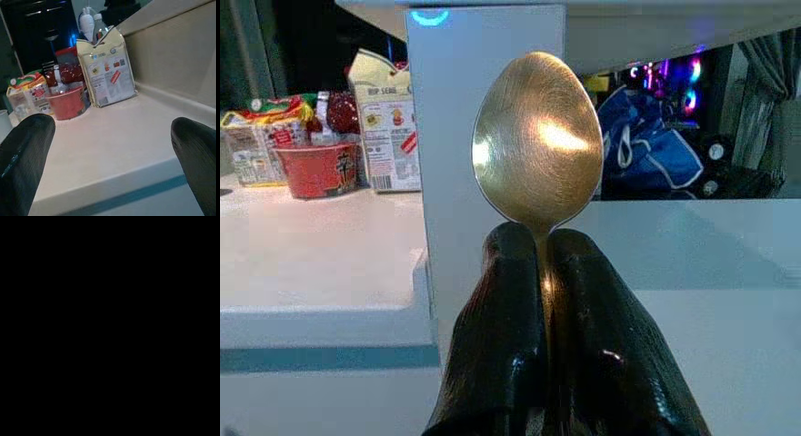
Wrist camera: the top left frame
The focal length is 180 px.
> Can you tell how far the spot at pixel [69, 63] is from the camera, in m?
0.645
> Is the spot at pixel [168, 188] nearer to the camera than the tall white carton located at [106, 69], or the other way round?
spot at pixel [168, 188]
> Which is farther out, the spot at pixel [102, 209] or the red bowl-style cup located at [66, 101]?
red bowl-style cup located at [66, 101]
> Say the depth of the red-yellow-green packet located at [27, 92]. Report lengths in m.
0.613
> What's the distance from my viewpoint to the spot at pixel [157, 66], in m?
0.470
